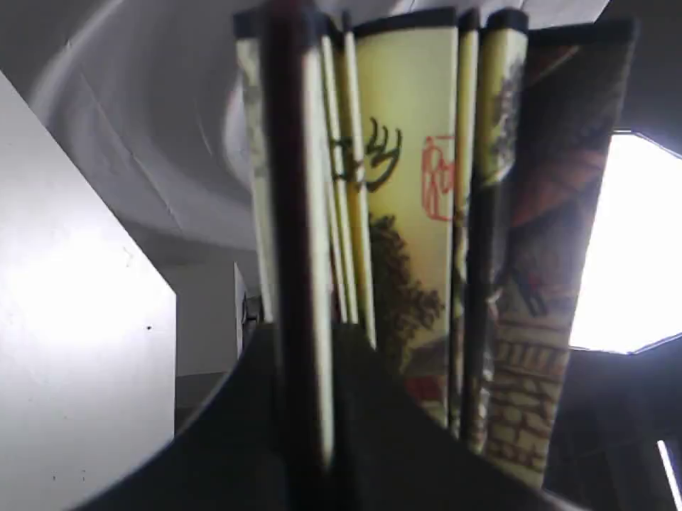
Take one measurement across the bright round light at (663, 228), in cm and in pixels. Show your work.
Real size ≈ 79.1 cm
Endpoints: (640, 349), (678, 156)
Size in pixels = √((678 − 640)² + (349 − 156)²) = 197 px
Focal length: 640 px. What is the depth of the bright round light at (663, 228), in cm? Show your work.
Depth = focal length × real size / size in pixels = 640 × 79.1 / 197 = 257.0 cm
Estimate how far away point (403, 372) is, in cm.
14.4
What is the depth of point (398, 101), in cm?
13.1
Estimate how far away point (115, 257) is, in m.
0.486
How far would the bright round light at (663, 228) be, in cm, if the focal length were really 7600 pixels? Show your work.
Depth = focal length × real size / size in pixels = 7600 × 79.1 / 197 = 3051.6 cm
